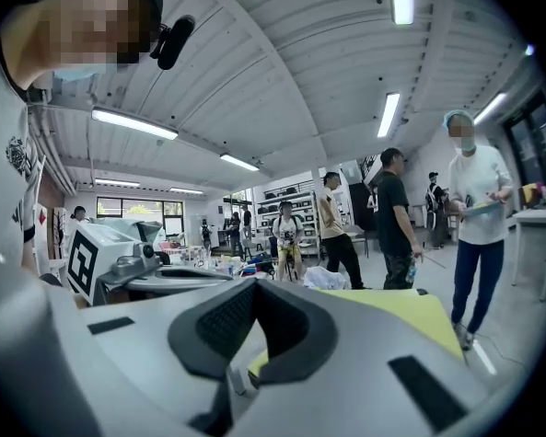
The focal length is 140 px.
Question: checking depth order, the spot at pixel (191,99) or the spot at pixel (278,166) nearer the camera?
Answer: the spot at pixel (191,99)

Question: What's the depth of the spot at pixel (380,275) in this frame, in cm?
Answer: 189 cm

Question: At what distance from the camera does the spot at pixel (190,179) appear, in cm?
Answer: 377 cm

